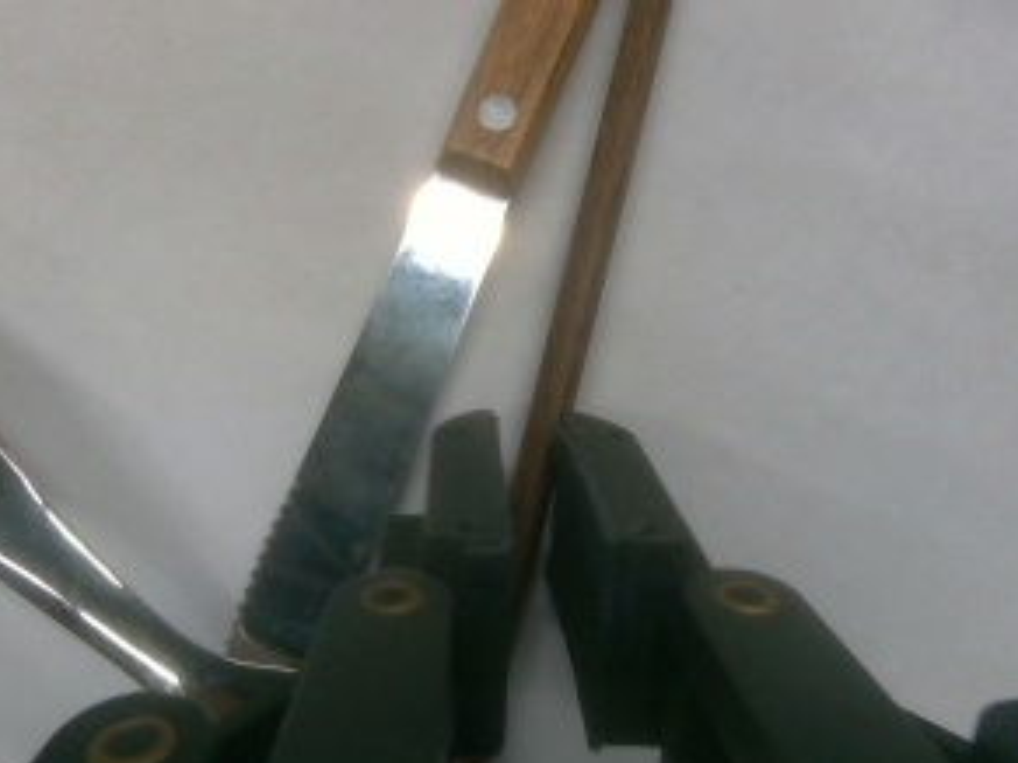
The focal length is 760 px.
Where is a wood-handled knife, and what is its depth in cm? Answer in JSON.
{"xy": [351, 470], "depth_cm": 11.2}
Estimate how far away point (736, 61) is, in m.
0.130
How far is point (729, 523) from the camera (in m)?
0.113
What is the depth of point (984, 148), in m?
0.126
